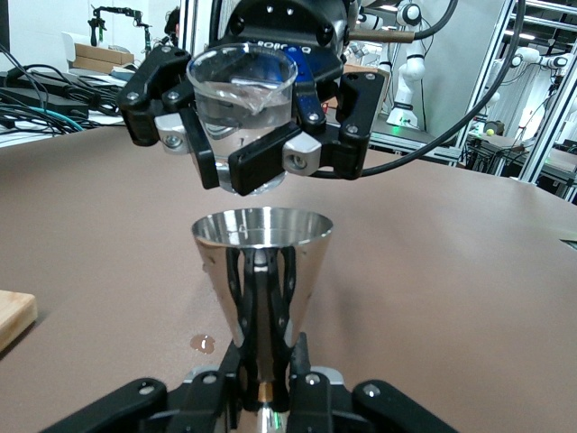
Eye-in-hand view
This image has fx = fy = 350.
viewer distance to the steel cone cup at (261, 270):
10.0 centimeters
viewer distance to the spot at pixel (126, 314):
24.8 centimeters
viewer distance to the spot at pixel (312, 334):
26.7 centimeters
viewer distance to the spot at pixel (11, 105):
66.2 centimeters
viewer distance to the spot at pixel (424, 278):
38.7 centimeters
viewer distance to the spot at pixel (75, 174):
47.9 centimeters
